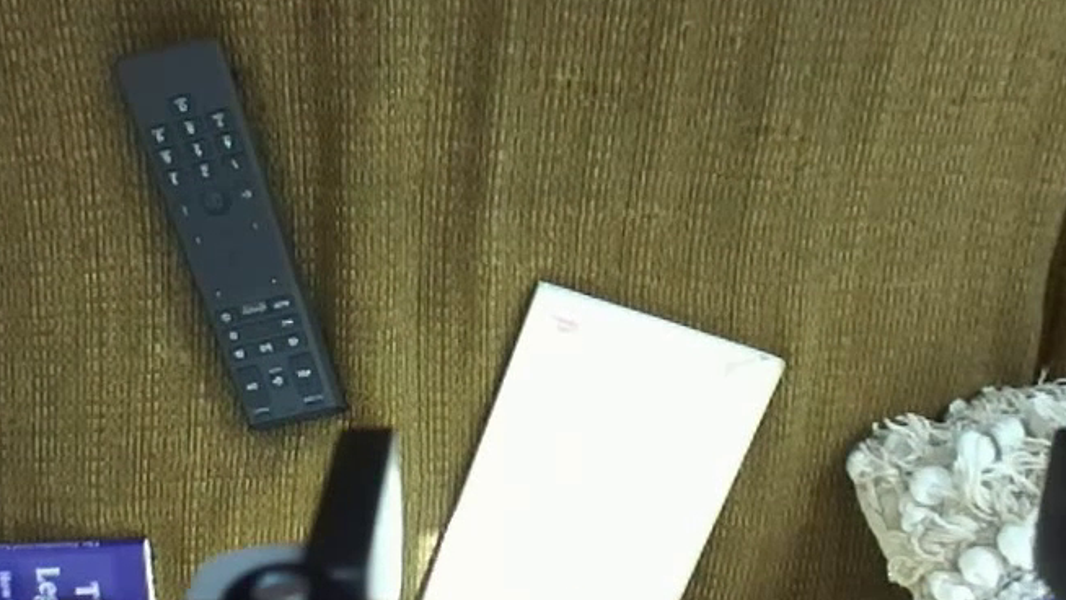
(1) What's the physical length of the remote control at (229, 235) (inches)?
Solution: about 6.9 inches
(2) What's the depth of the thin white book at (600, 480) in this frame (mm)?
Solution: about 581 millimeters
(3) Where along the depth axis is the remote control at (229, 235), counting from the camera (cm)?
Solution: about 51.3 centimeters
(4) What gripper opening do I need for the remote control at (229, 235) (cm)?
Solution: about 4.4 centimeters
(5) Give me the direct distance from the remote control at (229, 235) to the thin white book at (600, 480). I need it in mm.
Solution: about 212 millimeters
